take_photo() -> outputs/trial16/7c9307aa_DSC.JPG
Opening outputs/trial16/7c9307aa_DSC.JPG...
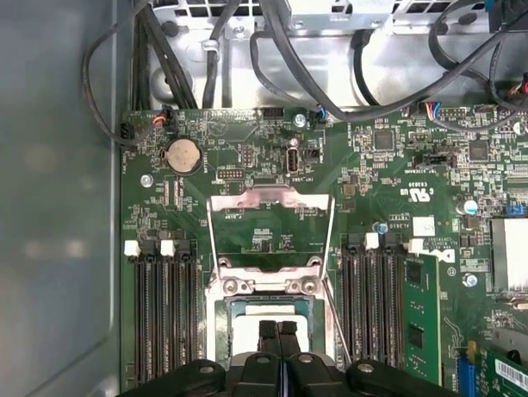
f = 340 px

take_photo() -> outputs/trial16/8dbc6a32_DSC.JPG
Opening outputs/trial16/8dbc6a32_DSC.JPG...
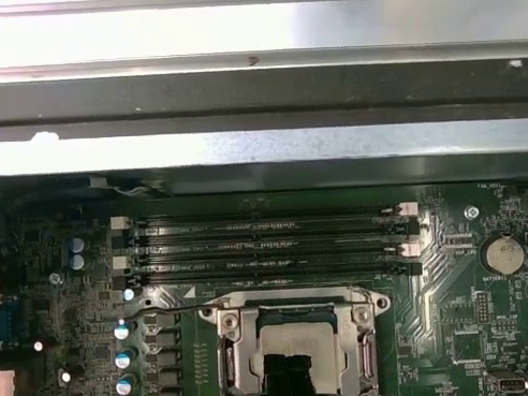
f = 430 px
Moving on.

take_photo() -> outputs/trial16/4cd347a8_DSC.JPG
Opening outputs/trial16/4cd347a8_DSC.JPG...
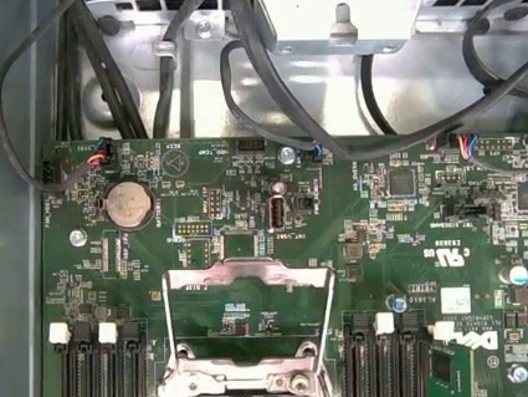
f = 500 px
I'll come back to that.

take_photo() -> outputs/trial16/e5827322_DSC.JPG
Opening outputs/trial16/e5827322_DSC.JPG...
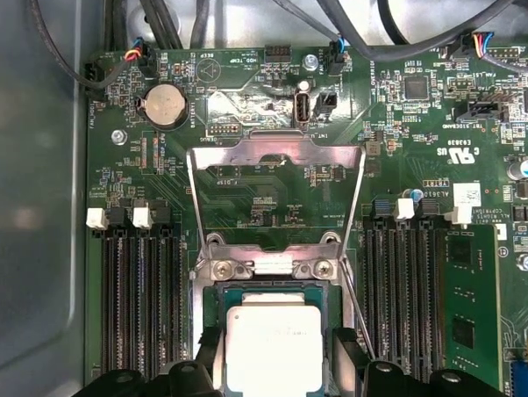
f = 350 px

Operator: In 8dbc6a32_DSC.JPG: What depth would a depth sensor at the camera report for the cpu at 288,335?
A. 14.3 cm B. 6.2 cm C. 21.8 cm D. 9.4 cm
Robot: C.
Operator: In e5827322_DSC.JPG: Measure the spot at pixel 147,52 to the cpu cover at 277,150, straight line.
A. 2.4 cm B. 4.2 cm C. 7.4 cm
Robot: C.
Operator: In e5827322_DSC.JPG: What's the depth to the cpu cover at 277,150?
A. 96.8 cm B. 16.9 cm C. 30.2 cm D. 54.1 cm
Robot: B.
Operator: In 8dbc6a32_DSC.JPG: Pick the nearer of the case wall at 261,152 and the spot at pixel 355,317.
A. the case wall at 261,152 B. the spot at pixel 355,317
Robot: A.
